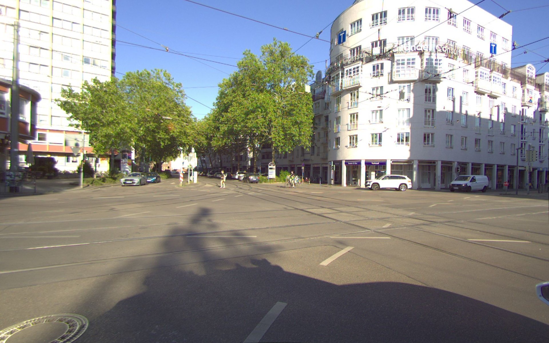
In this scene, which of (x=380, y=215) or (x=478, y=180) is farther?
(x=478, y=180)

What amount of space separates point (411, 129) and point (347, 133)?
7.67 meters

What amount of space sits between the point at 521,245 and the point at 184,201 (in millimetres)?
11404

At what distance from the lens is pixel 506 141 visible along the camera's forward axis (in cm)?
4191

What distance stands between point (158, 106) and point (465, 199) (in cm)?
3926

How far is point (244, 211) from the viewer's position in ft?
33.0

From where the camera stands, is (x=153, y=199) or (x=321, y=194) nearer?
(x=153, y=199)

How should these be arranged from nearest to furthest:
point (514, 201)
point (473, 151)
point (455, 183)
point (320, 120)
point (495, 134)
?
point (514, 201) → point (455, 183) → point (473, 151) → point (495, 134) → point (320, 120)

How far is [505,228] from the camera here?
789 cm

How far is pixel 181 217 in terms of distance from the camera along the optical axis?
345 inches

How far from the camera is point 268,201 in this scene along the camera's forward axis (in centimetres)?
1340

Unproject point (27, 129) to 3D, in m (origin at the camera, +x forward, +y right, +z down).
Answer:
(25.49, -22.53, -3.88)

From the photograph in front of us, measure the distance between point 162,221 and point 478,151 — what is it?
43.1 m

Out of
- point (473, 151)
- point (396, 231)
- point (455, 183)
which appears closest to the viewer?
point (396, 231)

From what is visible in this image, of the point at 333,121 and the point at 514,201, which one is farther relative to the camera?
the point at 333,121

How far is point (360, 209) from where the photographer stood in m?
11.1

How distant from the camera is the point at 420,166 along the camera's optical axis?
3744 cm

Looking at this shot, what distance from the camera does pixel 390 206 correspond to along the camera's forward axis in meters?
12.2

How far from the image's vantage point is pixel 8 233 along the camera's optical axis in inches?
247

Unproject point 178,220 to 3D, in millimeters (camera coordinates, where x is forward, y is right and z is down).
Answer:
(8072, -2817, 1296)

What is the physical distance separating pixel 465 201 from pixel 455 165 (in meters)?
23.7

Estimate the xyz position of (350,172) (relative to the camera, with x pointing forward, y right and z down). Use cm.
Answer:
(4139, 1083, -18)

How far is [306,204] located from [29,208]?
10.4 metres
